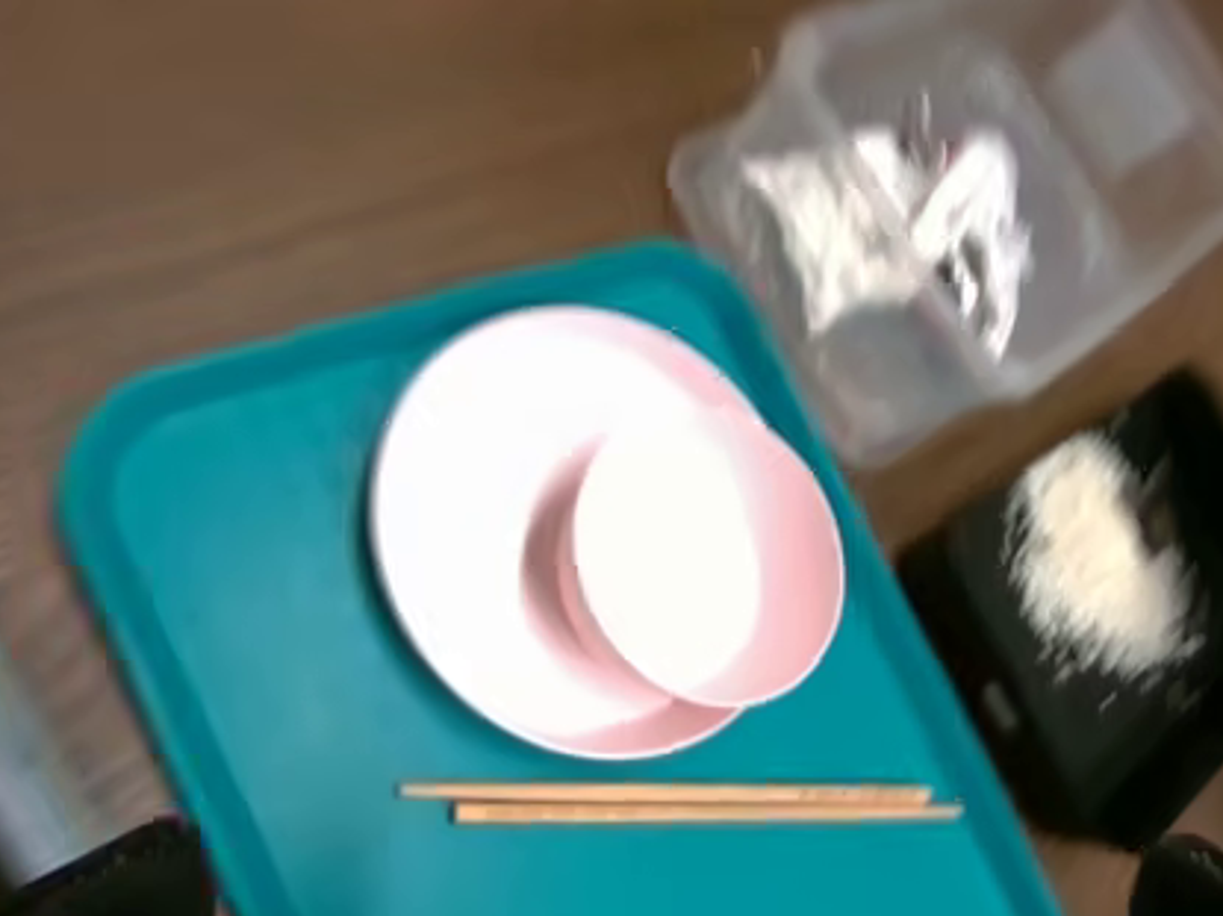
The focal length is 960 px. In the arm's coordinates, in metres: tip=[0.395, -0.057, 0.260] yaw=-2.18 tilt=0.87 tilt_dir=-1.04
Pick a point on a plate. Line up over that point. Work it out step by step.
Plate: at (452, 575)
Going straight down, the gripper lands at: (321, 843)
Error right in the image ≈ 0.035 m
Error up in the image ≈ 0.097 m
Image right, in the arm's axes = (cos(yaw), sin(yaw)) = (cos(-2.18), sin(-2.18)) = (-0.572, -0.820)
Image up, in the arm's axes = (-sin(yaw), cos(yaw)) = (0.820, -0.572)
Move = error right * image right + error up * image up = 0.035 * (-0.572, -0.820) + 0.097 * (0.820, -0.572) = (0.060, -0.084) m
Goal = tip + move = (0.395, -0.057) + (0.060, -0.084) = (0.455, -0.141) m
Length of the move = sqrt(0.060^2 + (-0.084)^2) = 0.103 m
Lined up before the move (within 0.02 m)? 0.103 >= 0.02, so no
